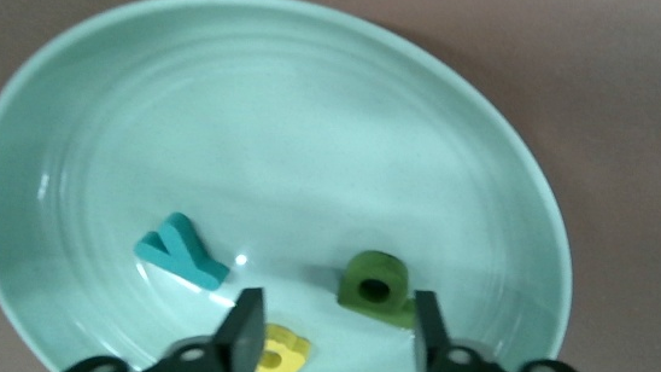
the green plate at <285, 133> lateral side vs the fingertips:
left
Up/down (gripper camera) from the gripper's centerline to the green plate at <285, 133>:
up
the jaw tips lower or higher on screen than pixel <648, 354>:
higher
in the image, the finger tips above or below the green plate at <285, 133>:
below
